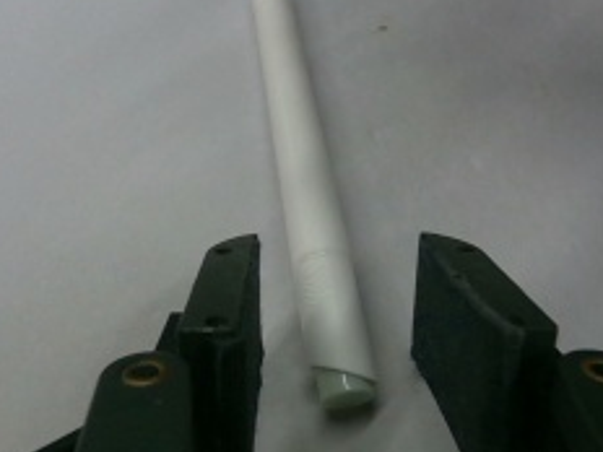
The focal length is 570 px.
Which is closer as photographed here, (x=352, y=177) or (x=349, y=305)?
(x=349, y=305)

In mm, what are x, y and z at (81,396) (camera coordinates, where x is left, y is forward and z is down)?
(45, 113, 35)

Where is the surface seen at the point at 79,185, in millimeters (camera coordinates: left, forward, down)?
(58, 146, -10)

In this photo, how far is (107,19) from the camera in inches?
7.43

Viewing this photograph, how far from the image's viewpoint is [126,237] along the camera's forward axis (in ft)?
0.447

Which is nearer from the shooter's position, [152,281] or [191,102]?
[152,281]

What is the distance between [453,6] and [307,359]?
0.131 metres

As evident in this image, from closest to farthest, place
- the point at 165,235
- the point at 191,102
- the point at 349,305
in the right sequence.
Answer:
the point at 349,305 < the point at 165,235 < the point at 191,102

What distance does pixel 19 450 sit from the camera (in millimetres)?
105

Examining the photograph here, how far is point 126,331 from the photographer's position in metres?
0.122

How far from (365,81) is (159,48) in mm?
66

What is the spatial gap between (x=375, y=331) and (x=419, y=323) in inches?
0.77

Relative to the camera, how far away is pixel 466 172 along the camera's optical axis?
14.5cm

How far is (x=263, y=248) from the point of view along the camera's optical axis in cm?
13.4

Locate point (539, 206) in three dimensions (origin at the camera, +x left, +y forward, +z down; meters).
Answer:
(-0.058, 0.138, -0.005)

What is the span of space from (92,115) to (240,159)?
0.156 feet

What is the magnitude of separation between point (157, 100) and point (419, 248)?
0.103m

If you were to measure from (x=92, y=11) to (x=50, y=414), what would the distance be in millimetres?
138

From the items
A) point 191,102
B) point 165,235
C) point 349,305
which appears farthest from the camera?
point 191,102

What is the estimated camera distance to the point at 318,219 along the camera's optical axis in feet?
0.416

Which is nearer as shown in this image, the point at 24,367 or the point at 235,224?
the point at 24,367

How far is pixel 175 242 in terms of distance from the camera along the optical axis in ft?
0.443

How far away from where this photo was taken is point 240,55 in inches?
6.90
